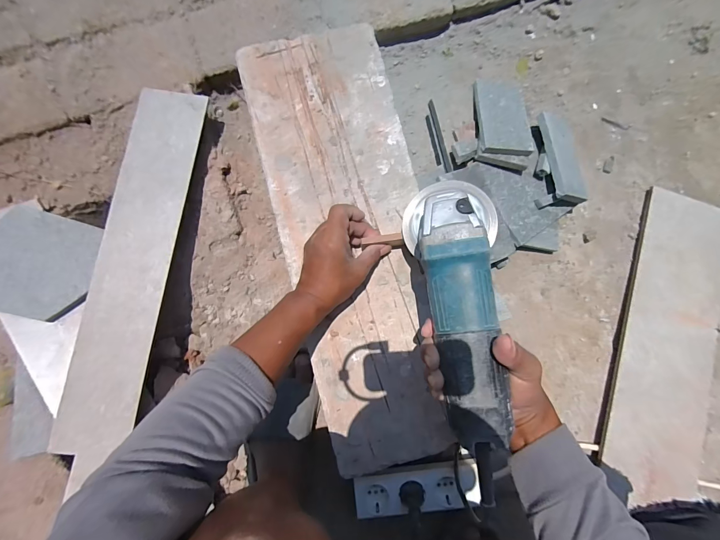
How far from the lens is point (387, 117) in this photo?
44.5cm

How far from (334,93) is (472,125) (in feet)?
0.841

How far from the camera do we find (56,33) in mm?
480

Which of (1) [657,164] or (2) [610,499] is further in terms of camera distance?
(1) [657,164]

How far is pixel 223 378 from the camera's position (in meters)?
0.279

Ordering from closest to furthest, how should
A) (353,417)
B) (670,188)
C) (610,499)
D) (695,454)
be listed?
(610,499), (353,417), (695,454), (670,188)

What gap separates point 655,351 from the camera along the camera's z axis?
52.1cm

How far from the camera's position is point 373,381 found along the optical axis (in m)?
0.418

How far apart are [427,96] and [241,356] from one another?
1.715 ft

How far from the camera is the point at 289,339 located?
328 millimetres

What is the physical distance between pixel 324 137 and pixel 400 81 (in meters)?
0.226

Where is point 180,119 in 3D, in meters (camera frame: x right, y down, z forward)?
(-0.266, -0.224, 0.476)

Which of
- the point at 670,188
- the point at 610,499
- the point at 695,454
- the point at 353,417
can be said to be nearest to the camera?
the point at 610,499

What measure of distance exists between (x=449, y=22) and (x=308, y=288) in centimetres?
54.0

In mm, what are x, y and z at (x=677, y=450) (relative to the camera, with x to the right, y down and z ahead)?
(508, 289, 512)

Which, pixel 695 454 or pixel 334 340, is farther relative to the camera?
pixel 695 454

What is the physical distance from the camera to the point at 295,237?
426 mm

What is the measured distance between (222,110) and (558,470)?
650 mm

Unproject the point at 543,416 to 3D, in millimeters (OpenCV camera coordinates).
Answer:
(178, 143, 312)

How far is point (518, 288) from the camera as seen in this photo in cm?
54.3

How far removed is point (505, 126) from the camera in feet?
1.704

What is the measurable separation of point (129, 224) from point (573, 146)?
28.24 inches

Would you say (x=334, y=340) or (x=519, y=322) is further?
(x=519, y=322)
